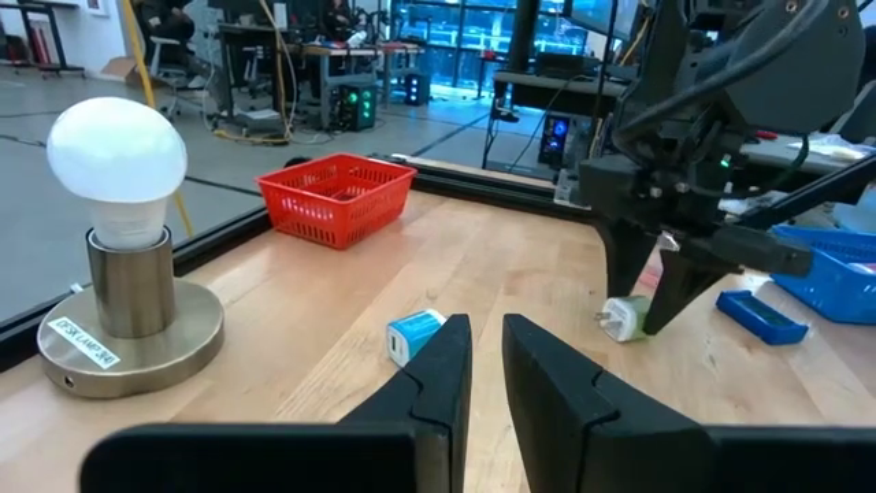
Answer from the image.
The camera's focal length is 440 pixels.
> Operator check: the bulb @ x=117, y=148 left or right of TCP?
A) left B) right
A
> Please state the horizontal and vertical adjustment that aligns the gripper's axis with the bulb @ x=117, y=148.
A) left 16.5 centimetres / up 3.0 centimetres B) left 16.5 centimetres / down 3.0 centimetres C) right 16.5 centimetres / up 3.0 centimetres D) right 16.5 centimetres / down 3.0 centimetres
A
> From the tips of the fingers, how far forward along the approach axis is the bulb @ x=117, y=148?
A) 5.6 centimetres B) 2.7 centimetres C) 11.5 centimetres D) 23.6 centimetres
C
